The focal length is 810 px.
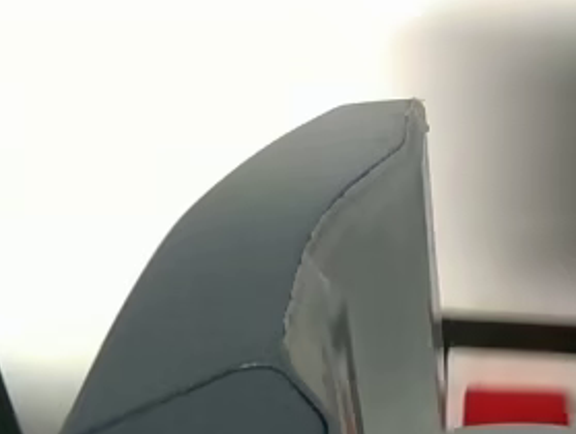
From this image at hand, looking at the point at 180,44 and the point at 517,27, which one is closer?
the point at 517,27

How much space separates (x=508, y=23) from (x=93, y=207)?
0.536 feet

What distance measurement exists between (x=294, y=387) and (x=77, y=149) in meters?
0.234

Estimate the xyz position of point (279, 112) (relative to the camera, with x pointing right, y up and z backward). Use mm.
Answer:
(-2, 34, -269)

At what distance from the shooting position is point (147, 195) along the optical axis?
0.981ft

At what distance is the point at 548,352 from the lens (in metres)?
0.295

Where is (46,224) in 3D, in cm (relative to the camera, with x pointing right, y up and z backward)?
(-8.8, -0.2, -31.7)

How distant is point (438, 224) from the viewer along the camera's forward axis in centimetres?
27.7

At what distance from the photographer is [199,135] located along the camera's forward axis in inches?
11.05

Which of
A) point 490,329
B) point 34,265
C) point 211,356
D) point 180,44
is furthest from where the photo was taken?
point 34,265

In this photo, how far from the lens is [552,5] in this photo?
228 millimetres

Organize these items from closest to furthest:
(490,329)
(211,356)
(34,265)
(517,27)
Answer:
1. (211,356)
2. (517,27)
3. (490,329)
4. (34,265)

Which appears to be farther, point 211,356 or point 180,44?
point 180,44

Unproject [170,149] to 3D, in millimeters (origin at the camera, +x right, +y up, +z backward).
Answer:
(-39, 23, -287)

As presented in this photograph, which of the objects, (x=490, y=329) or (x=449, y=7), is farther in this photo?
(x=490, y=329)

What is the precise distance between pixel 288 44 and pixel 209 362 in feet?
0.613

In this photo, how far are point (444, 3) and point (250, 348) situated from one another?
0.180 m

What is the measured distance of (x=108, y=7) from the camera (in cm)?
26.3

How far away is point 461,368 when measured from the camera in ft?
1.012

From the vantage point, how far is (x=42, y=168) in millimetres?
303

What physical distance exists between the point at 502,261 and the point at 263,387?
8.51 inches

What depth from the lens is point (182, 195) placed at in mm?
295
